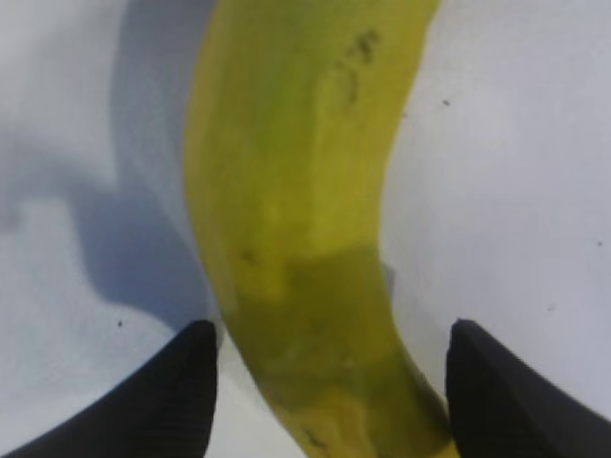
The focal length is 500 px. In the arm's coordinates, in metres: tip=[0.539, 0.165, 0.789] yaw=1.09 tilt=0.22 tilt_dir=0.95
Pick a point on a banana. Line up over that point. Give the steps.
Banana: pixel (303, 232)
Going straight down, the gripper lands at: (333, 357)
Gap right in the picture ≈ -0.011 m
Gap up in the picture ≈ 0.044 m
Picture right, in the arm's axes = (cos(yaw), sin(yaw)) = (cos(1.09), sin(1.09)) = (0.462, 0.887)
Picture up, in the arm's axes = (-sin(yaw), cos(yaw)) = (-0.887, 0.462)
Move = gap right × picture right + gap up × picture up = -0.011 × (0.462, 0.887) + 0.044 × (-0.887, 0.462) = (-0.044, 0.011) m
Target = tip + move = (0.539, 0.165) + (-0.044, 0.011) = (0.495, 0.176) m
Length of the move = √((-0.044)² + 0.011²) = 0.045 m
Lined up before moving (within 0.02 m)? 0.045 ≥ 0.02, so no
